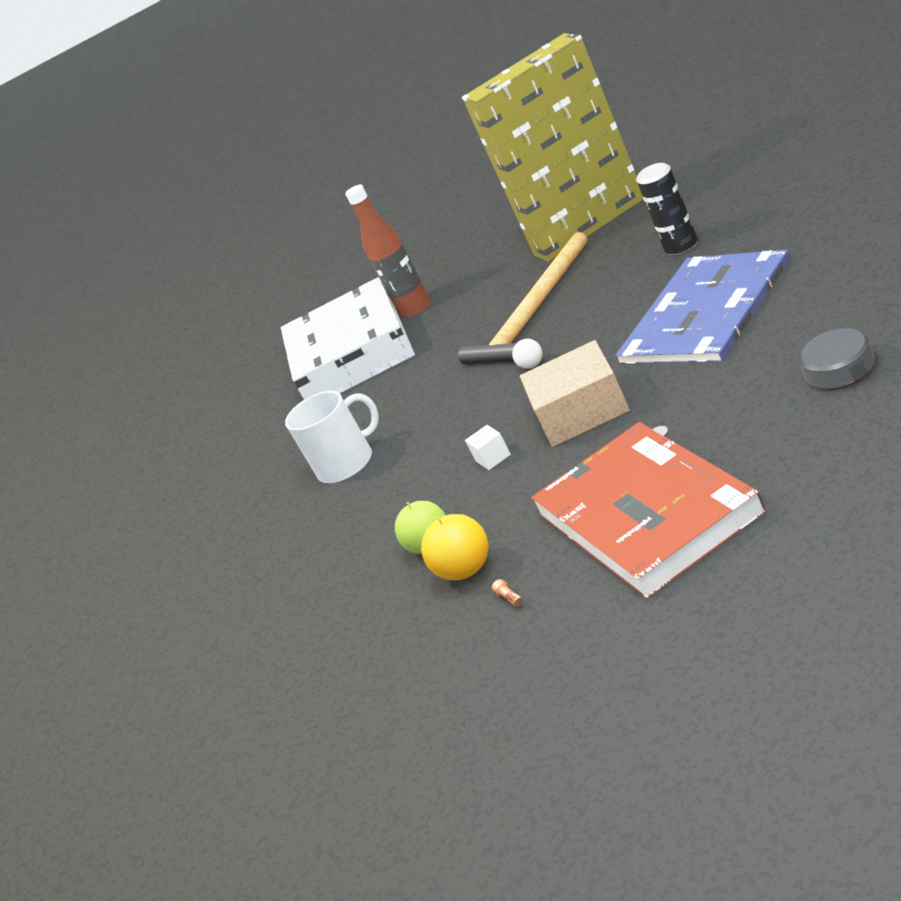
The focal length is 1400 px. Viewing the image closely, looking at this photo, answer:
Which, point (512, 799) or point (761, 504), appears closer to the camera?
point (512, 799)

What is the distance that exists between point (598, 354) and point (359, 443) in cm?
38.0

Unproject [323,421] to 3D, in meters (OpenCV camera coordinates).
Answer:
(-0.178, -0.041, 1.960)

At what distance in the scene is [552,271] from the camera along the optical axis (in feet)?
7.230

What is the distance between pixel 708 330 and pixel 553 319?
312 mm

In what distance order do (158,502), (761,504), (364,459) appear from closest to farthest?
(761,504) < (364,459) < (158,502)

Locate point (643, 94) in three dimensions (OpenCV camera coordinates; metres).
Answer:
(0.373, -0.688, 2.704)

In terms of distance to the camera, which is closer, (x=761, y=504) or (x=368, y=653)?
(x=761, y=504)

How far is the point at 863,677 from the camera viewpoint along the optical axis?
1.302m

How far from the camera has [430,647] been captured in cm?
161.5

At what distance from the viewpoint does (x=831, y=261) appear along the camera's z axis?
1.916 meters

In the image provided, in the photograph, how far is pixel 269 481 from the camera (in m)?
2.100

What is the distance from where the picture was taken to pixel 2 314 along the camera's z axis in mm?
3331

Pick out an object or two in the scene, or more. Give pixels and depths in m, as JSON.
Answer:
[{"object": "hammer", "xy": [524, 310], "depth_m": 2.142}, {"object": "book", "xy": [648, 507], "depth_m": 1.599}]

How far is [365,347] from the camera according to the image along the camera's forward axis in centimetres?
220.6

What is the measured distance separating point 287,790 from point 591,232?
114.7cm

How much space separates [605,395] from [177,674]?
65.7cm

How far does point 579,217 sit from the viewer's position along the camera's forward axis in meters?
2.289
